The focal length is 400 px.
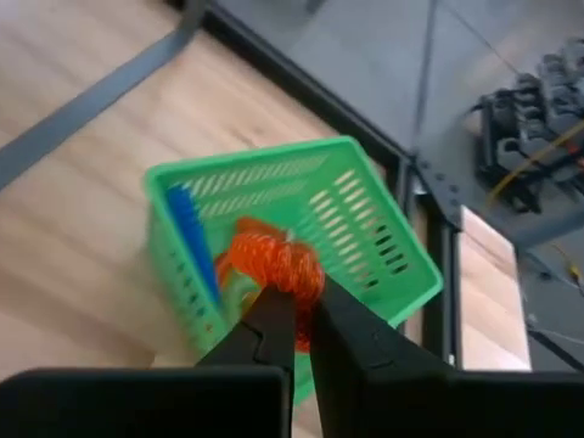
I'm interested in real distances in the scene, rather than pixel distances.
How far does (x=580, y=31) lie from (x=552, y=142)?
2630mm

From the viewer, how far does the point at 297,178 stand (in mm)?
261

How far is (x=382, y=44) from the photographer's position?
2.76 m

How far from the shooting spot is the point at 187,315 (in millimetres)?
189

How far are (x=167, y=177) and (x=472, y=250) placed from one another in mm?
335

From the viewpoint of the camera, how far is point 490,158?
98.99 inches

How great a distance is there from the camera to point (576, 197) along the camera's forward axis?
111.75 inches

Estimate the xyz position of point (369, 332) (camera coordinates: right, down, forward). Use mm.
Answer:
(14, 21, 72)

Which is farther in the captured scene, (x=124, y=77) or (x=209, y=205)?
(x=124, y=77)

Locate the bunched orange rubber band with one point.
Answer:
(284, 282)

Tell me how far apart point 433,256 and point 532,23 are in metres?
4.80

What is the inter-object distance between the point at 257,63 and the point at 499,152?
2489 millimetres

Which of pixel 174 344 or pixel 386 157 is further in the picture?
pixel 386 157

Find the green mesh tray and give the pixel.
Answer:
(310, 205)

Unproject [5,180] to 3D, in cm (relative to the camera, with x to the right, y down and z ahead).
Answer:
(-14.0, -1.9, 18.4)

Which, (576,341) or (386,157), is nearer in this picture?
(386,157)

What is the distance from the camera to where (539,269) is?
2344 mm

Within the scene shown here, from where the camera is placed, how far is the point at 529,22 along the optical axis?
4.12m

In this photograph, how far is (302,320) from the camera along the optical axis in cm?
9.3
